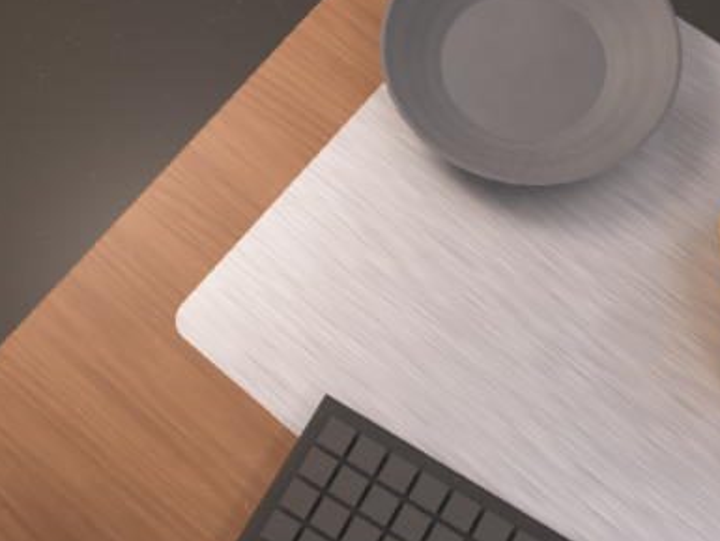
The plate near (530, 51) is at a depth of 56.2 cm.
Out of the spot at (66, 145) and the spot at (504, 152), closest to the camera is the spot at (504, 152).
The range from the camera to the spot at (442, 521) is 47.1 cm.
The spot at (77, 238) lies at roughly 127.1 cm from the camera.
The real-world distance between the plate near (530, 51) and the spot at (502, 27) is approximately 2.4 cm.
